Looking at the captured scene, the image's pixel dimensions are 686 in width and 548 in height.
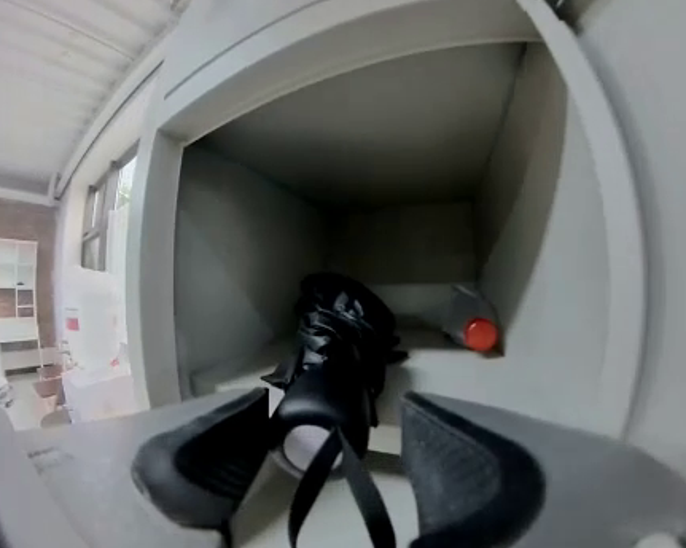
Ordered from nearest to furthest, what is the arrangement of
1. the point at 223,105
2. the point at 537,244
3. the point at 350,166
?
the point at 223,105, the point at 537,244, the point at 350,166

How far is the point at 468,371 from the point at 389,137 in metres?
0.246

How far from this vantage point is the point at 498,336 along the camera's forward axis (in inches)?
10.27

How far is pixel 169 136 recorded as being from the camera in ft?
0.493

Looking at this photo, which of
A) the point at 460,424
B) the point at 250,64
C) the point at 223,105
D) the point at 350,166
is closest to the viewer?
the point at 460,424

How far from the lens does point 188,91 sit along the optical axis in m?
0.127

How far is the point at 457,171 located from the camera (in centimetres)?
29.4

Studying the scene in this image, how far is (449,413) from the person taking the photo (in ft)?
0.229

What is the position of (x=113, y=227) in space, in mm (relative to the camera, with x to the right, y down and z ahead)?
(-2170, -457, 1713)

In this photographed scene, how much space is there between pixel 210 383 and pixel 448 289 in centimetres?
40.5

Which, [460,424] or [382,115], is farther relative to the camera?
[382,115]

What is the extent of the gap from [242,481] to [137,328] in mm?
139

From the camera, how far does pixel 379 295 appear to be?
478 mm

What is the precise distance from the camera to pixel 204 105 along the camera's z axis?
0.129 metres

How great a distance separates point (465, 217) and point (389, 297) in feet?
0.693

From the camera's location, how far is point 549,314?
0.139 meters

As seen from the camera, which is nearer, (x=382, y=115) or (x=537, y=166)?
(x=537, y=166)

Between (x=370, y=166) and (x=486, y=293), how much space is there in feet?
0.817

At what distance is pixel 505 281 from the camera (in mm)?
244

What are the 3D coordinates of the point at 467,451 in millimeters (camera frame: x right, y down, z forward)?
(34, 48, 53)

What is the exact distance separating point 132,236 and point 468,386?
301 mm

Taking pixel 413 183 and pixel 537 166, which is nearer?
pixel 537 166

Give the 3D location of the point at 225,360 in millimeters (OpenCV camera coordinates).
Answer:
(-129, 97, 240)
